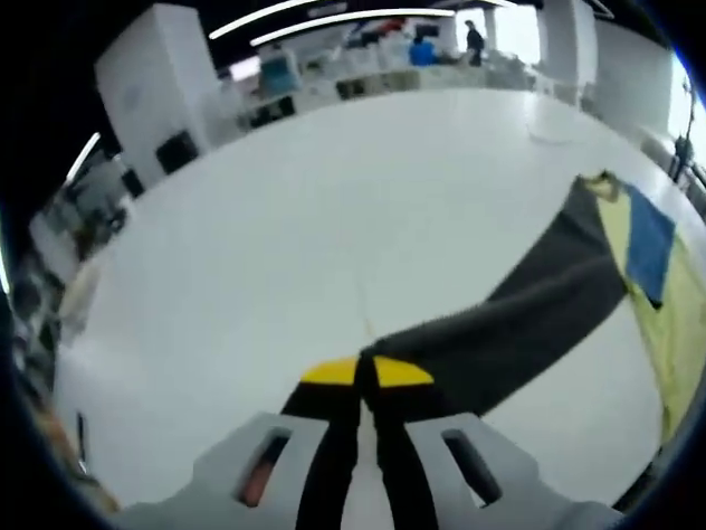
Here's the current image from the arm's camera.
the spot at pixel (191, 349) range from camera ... 21.9 cm
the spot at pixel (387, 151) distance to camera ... 40.0 cm
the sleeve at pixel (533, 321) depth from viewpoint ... 15.8 cm
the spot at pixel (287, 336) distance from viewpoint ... 21.1 cm
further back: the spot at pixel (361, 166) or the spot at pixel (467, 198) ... The spot at pixel (361, 166)
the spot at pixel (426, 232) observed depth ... 25.5 cm
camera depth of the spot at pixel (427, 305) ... 20.0 cm
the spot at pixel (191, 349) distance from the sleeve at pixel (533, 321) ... 35.4 cm
